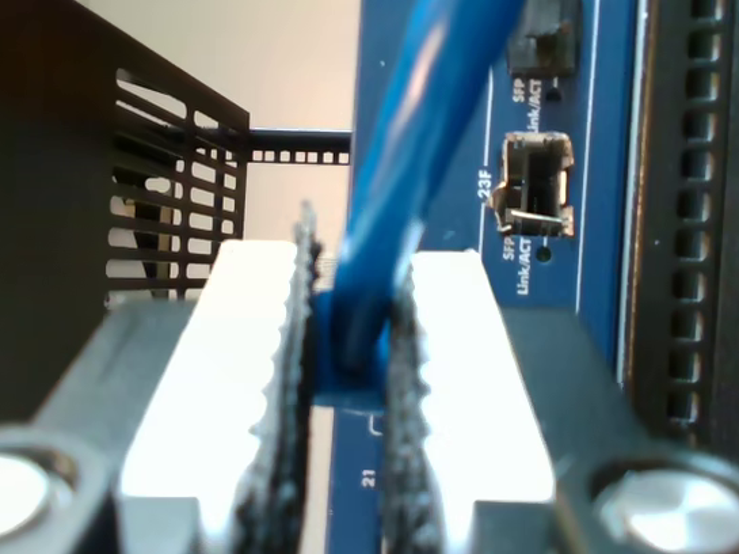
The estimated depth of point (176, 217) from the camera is 461mm.
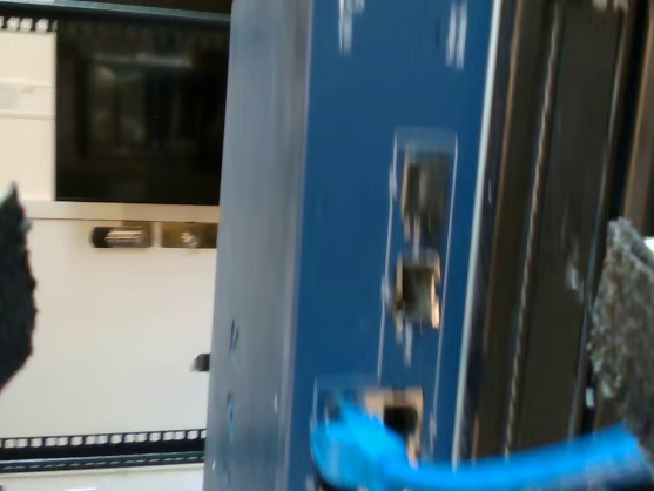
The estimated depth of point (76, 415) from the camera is 1746mm.
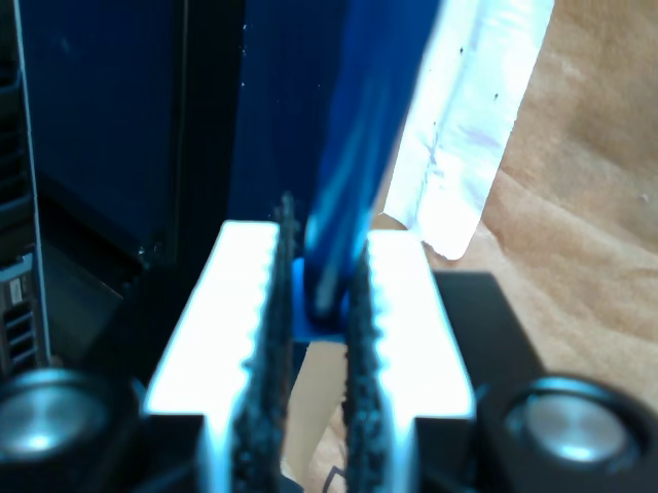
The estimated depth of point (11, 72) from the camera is 246mm.
